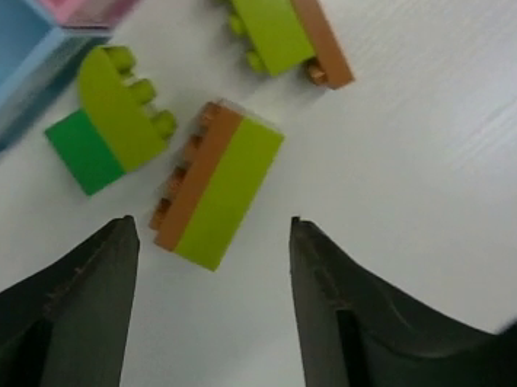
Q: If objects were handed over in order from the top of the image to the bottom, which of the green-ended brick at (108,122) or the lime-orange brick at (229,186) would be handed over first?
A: The green-ended brick
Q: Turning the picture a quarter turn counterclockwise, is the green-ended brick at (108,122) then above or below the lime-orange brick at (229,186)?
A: Below
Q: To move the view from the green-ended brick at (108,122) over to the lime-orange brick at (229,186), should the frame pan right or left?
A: Right
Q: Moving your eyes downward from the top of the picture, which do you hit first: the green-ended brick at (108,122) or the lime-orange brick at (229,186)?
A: The green-ended brick
